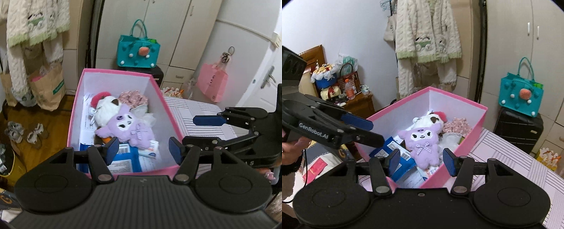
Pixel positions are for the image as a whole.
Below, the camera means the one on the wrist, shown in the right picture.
camera-to-pink box at <473, 131> distance (cm): 25.9
camera-to-hanging cream sweater at <426, 35> distance (cm): 74.5
camera-to-surface at <401, 163> distance (cm): 27.1
camera-to-pink floral scrunchie at <458, 124> distance (cm): 32.3
camera-to-purple plush doll at <422, 142> distance (cm): 27.3
camera-to-surface at <326, 102> distance (cm): 17.9
sensor-to-surface at <473, 45> distance (cm): 91.0
farther from viewpoint the surface at <406, 70> vs the surface at <467, 90>: surface at <467, 90>
